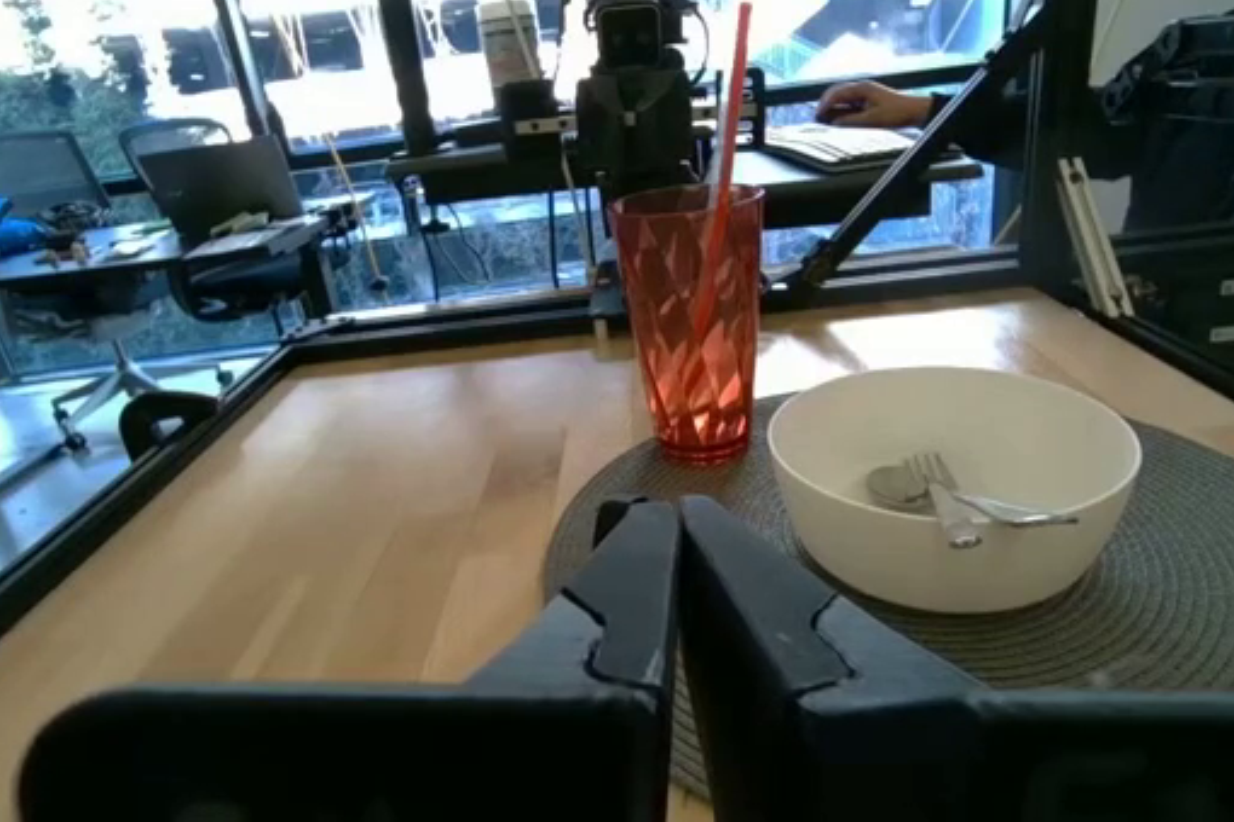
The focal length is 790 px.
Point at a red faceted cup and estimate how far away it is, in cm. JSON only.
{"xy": [698, 334], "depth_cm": 44.6}
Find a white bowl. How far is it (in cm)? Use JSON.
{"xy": [1041, 450], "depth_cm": 37.6}
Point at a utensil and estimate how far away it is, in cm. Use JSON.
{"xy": [966, 540], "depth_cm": 28.1}
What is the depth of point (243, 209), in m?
2.061
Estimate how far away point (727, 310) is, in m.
0.443
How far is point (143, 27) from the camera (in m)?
2.936
